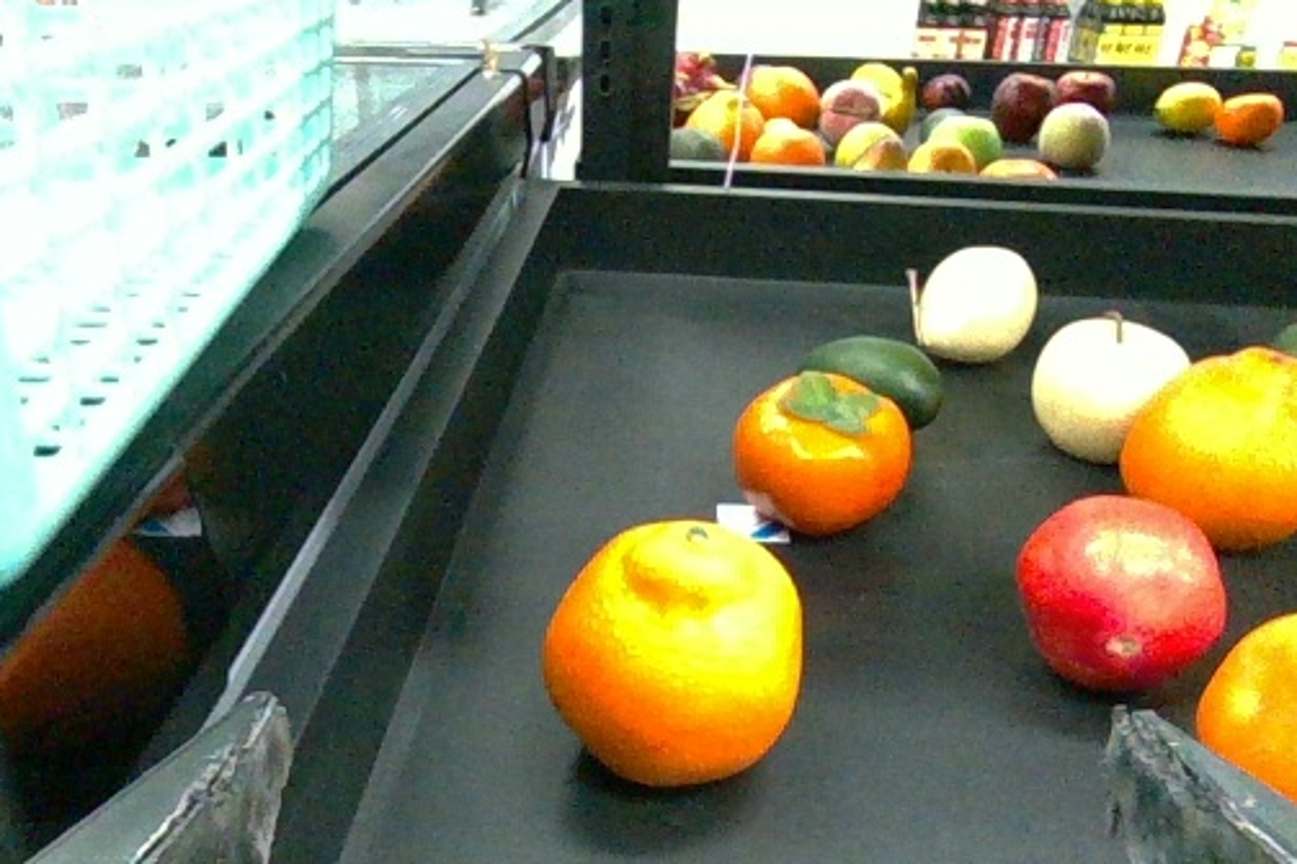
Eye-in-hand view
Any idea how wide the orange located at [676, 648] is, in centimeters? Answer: 9.9 cm.
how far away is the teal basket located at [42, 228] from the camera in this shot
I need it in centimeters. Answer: 21.6 cm.
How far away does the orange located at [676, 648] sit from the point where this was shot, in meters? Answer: 0.369 m.
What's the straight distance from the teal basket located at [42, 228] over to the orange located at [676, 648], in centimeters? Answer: 23.6 cm.
